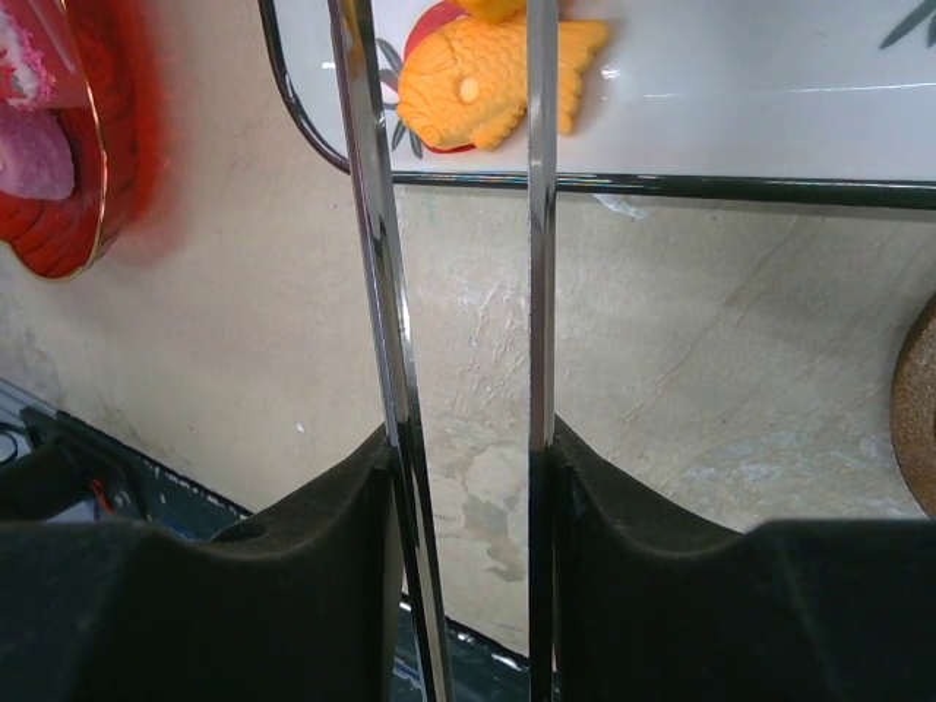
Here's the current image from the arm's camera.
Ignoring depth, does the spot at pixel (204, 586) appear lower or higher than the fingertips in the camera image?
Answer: Lower.
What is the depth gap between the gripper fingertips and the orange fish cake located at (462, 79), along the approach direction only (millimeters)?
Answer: 79 mm.
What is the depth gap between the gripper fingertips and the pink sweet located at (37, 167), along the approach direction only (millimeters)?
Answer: 199 mm.
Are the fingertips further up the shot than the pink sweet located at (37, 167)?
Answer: No.
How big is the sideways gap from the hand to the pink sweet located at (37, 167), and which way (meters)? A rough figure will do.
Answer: Left: 0.24 m.
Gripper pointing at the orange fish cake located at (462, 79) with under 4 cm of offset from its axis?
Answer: No.
